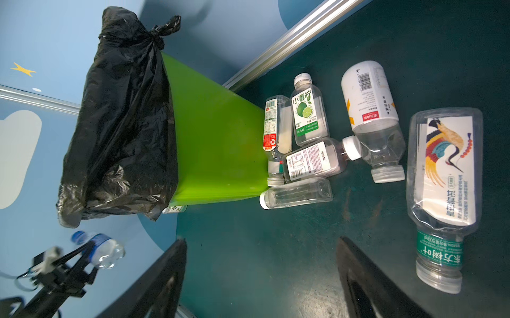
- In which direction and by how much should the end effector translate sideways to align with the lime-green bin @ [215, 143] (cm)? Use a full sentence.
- Measured left/right from the fingertips, the lime-green bin @ [215, 143] sits 7.6 centimetres left.
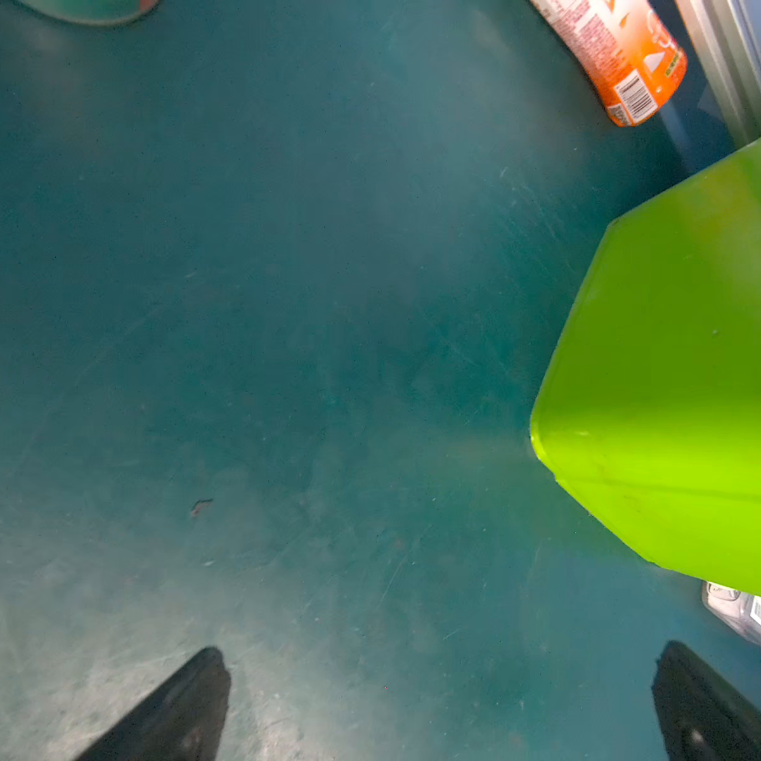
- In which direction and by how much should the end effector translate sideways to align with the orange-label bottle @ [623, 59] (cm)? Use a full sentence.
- Measured left/right from the fingertips, the orange-label bottle @ [623, 59] sits 14.2 centimetres right.
